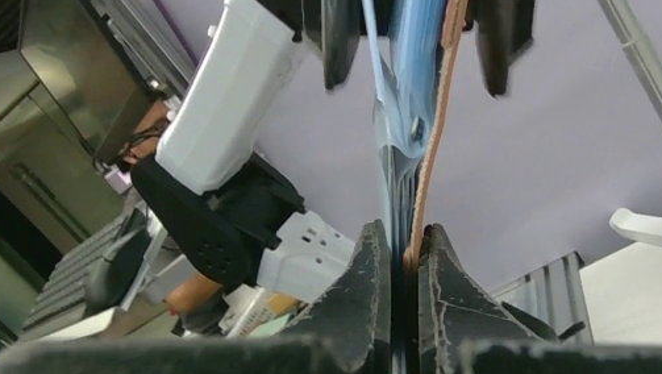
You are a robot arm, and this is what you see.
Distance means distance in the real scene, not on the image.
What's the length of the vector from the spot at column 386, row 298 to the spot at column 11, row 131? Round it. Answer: The estimated distance from the spot at column 11, row 131 to the spot at column 386, row 298 is 591 cm.
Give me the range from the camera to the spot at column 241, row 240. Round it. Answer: The camera is separated from the spot at column 241, row 240 by 47 cm.
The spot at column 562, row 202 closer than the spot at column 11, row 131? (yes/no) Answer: Yes
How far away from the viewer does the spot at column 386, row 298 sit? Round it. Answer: The estimated depth of the spot at column 386, row 298 from the camera is 10 cm.
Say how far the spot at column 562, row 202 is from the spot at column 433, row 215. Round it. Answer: The real-world distance between the spot at column 562, row 202 and the spot at column 433, row 215 is approximately 18 cm.
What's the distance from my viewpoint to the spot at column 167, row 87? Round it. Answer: The depth of the spot at column 167, row 87 is 78 cm.
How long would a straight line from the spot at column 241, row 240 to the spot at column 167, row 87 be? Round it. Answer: Measured in 3D, the distance from the spot at column 241, row 240 to the spot at column 167, row 87 is 39 cm.
